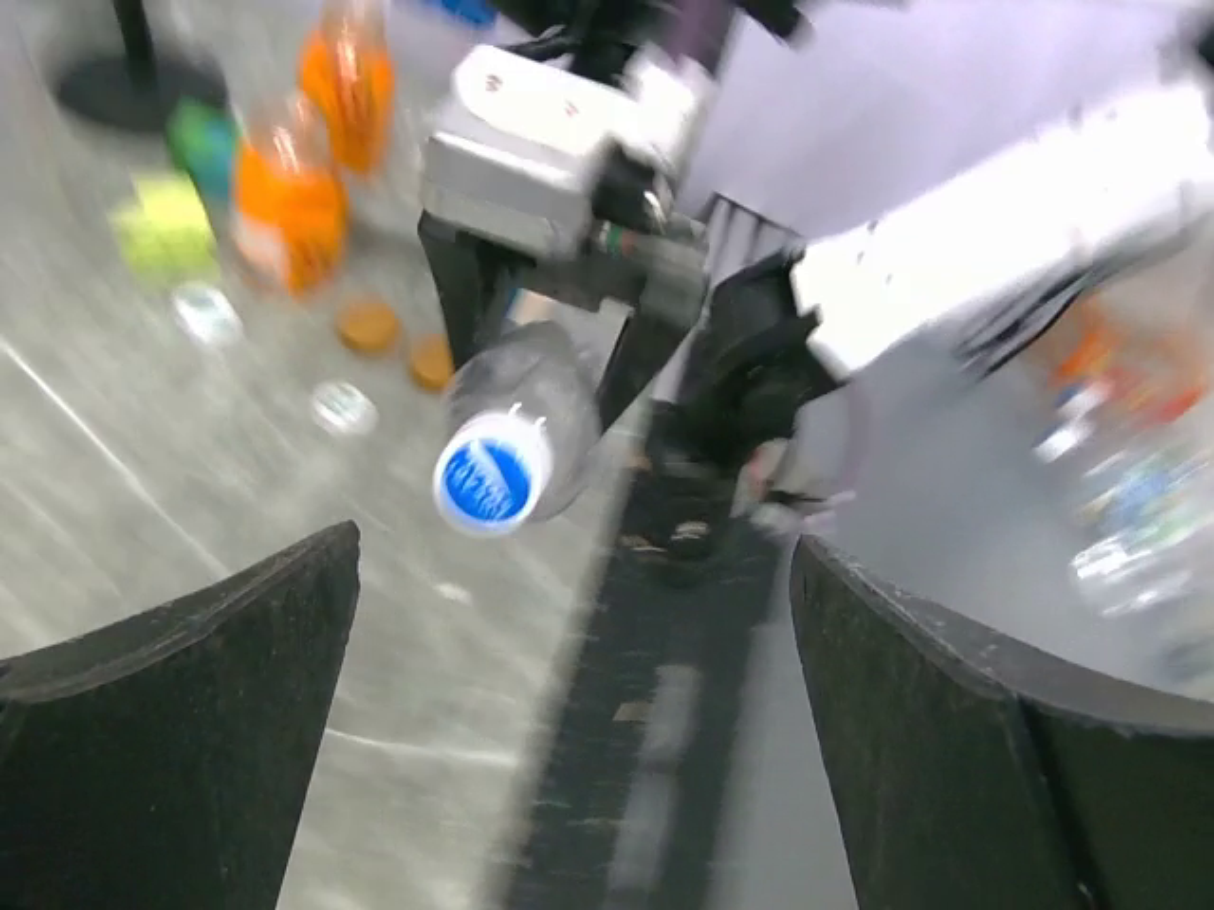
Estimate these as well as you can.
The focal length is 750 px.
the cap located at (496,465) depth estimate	20.2 cm.
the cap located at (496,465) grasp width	2.9 cm.
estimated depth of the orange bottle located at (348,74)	48.3 cm.
